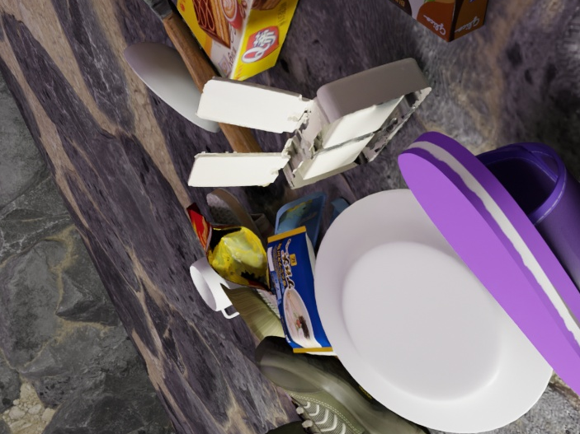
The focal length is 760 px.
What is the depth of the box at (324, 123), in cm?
62.8
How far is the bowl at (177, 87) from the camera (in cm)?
93.8
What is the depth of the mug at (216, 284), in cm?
128.5
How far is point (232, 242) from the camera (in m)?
0.956
